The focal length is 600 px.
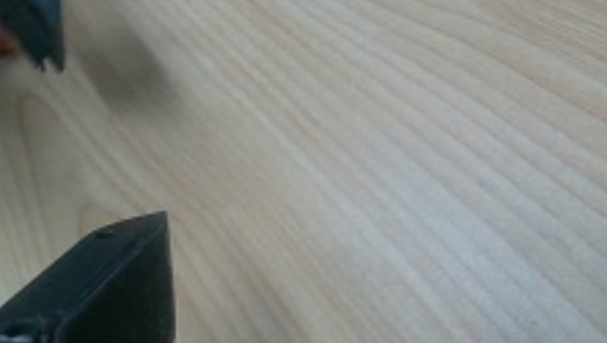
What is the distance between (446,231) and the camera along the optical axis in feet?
0.447

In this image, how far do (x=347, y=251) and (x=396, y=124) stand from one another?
0.137 feet

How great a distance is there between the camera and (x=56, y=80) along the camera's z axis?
0.200 meters

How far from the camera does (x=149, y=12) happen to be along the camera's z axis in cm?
21.7

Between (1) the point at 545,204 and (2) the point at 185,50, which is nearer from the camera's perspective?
(1) the point at 545,204

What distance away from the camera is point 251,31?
20.0 centimetres

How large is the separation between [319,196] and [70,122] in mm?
84

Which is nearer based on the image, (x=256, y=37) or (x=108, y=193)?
(x=108, y=193)

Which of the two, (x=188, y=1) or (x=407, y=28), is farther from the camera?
(x=188, y=1)

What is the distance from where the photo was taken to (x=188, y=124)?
0.176 m

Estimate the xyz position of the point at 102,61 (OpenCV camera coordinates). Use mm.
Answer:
(-64, -35, 203)

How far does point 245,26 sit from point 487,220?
4.25 inches

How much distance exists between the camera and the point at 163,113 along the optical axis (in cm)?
18.1

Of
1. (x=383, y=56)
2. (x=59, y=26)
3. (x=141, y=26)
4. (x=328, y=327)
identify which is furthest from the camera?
(x=141, y=26)

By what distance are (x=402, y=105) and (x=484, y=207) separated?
0.041 meters

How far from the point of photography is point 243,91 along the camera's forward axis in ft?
0.594

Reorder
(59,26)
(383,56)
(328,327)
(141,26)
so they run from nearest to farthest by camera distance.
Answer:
(328,327)
(59,26)
(383,56)
(141,26)

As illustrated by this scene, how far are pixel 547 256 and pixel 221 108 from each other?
0.100 m

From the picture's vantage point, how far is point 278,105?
0.572 feet

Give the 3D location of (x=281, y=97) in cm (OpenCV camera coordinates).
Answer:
(-0.6, -2.1, 17.6)

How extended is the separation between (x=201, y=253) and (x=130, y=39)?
9.6cm

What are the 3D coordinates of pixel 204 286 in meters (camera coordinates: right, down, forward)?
(-0.023, 0.027, 0.138)

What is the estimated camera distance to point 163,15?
0.706 ft
